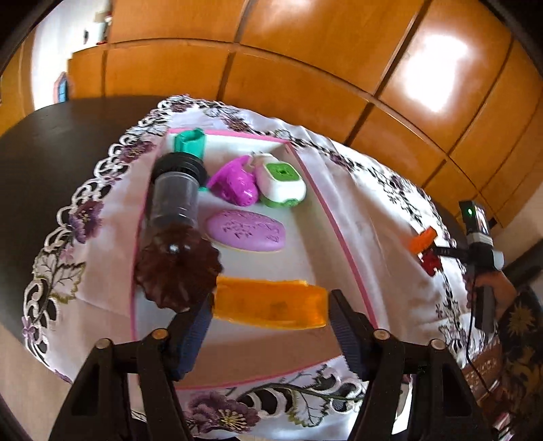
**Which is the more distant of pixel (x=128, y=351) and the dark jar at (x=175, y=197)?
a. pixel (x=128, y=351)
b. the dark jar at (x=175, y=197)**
b. the dark jar at (x=175, y=197)

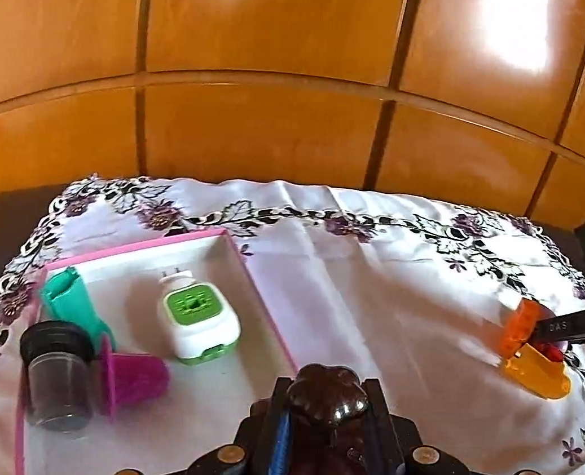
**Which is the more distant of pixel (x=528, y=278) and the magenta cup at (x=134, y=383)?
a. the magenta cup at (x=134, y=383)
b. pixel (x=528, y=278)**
b. pixel (x=528, y=278)

